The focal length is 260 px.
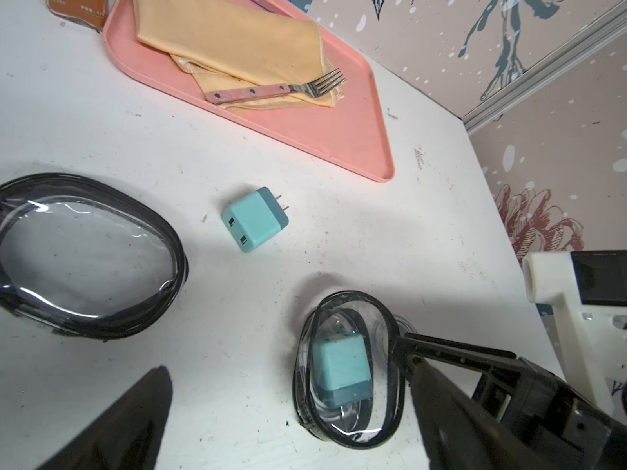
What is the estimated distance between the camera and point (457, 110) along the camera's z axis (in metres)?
0.788

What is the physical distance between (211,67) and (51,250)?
0.729ft

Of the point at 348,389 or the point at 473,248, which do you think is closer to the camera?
the point at 348,389

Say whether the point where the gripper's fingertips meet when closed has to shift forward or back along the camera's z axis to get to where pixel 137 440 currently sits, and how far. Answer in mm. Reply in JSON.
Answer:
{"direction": "back", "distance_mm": 21}

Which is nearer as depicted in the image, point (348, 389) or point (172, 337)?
point (172, 337)

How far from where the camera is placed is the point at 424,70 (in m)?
0.664

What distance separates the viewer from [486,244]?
1.812 feet

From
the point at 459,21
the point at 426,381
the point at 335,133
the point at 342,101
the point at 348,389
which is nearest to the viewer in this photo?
the point at 426,381

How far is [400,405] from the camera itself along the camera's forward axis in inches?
8.42

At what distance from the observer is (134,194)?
195 millimetres

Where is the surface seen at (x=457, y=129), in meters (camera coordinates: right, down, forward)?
(0.370, -0.258, 0.716)

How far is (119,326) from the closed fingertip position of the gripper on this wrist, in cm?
10.8

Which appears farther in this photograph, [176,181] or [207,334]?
[176,181]

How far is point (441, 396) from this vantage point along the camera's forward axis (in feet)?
0.280

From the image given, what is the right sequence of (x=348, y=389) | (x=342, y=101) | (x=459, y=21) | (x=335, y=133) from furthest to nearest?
1. (x=459, y=21)
2. (x=342, y=101)
3. (x=335, y=133)
4. (x=348, y=389)

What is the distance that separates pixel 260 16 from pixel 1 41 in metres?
0.280

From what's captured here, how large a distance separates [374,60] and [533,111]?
17.37 inches

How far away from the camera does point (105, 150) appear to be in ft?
0.634

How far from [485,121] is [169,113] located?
854 millimetres

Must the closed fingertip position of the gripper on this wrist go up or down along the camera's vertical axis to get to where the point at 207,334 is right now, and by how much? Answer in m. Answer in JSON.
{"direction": "down", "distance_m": 0.021}

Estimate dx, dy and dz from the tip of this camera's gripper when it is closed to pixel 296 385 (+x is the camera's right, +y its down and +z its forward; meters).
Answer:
(-0.006, 0.064, 0.117)

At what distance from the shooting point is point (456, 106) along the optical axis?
776mm

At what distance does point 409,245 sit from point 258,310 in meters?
0.256

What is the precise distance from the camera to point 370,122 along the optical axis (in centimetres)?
45.0

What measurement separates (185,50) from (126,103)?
8.4 cm

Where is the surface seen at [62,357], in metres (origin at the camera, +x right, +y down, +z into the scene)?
(-0.147, 0.067, 0.142)

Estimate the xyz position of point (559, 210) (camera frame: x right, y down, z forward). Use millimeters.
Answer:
(545, -53, 639)
